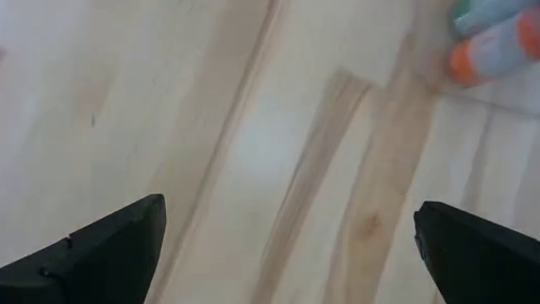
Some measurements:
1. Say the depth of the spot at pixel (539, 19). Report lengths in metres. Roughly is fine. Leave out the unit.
0.20
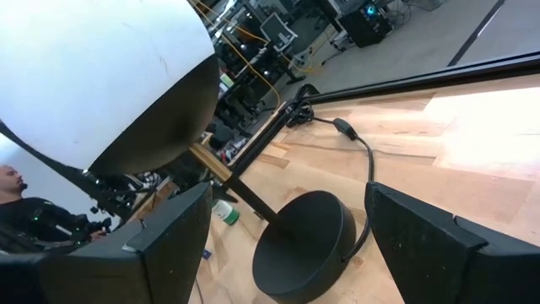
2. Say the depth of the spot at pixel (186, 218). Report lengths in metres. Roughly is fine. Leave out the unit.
0.08
